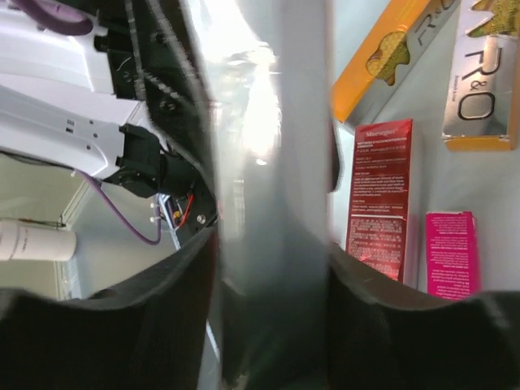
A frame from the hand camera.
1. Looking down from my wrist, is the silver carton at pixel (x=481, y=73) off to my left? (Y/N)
N
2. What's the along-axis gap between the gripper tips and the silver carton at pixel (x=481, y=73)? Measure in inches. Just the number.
6.5
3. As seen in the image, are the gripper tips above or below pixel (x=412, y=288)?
above
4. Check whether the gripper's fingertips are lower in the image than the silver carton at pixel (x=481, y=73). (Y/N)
Y
